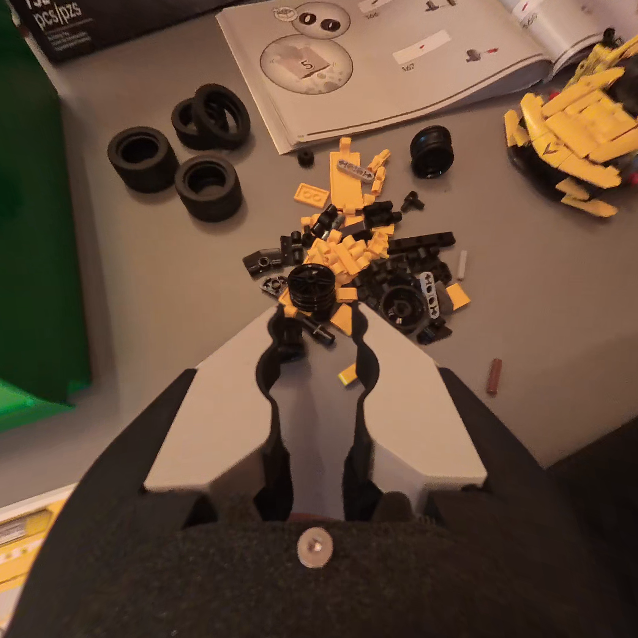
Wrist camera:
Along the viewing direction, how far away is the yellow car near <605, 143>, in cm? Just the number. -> 22.1
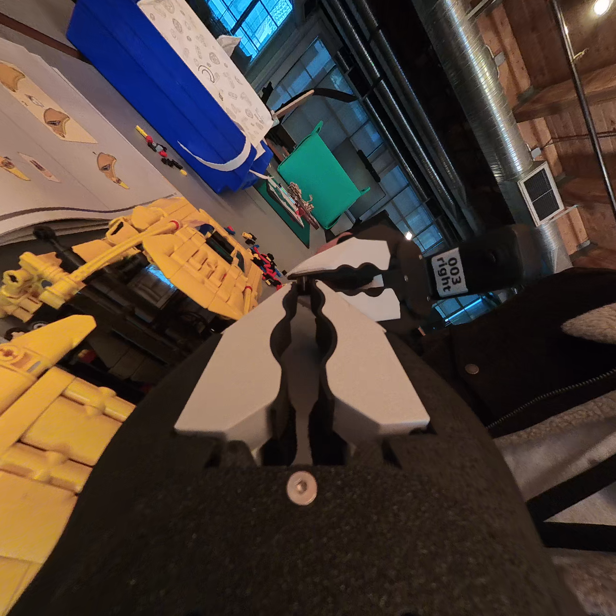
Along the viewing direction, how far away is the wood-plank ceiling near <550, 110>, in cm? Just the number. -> 273.9
